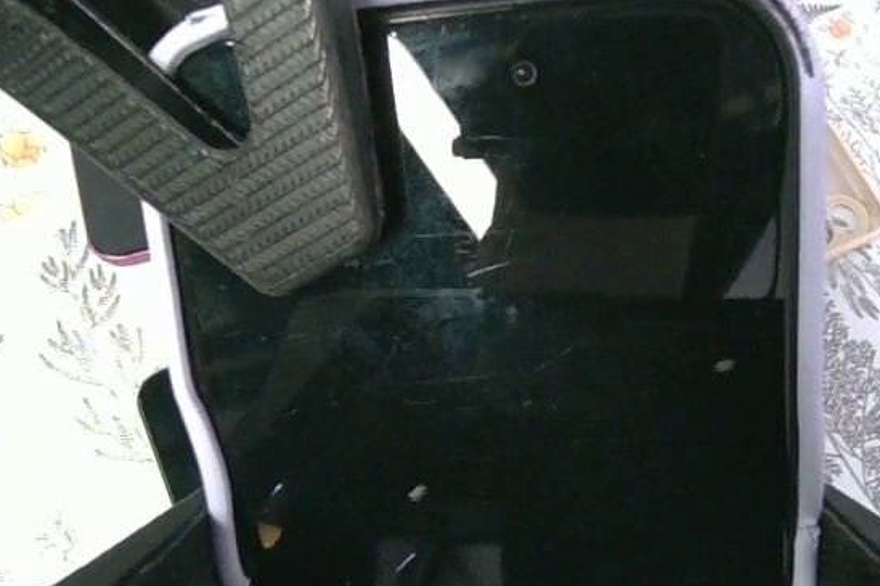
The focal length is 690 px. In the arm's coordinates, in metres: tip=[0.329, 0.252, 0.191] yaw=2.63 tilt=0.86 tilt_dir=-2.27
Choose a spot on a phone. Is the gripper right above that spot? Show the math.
Phone: at (517, 405)
Where the gripper would land: (522, 532)
Gap right in the image ≈ -0.003 m
Gap up in the image ≈ 0.014 m
Image right, in the arm's axes = (cos(yaw), sin(yaw)) = (cos(2.63), sin(2.63)) = (-0.872, 0.490)
Image up, in the arm's axes = (-sin(yaw), cos(yaw)) = (-0.490, -0.872)
Move = gap right × image right + gap up × image up = -0.003 × (-0.872, 0.490) + 0.014 × (-0.490, -0.872) = (-0.004, -0.014) m
New position = tip + move = (0.329, 0.252) + (-0.004, -0.014) = (0.325, 0.238) m
Distance to move = √((-0.004)² + (-0.014)²) = 0.015 m
Lined up (within 0.02 m)? 0.015 < 0.02, so yes
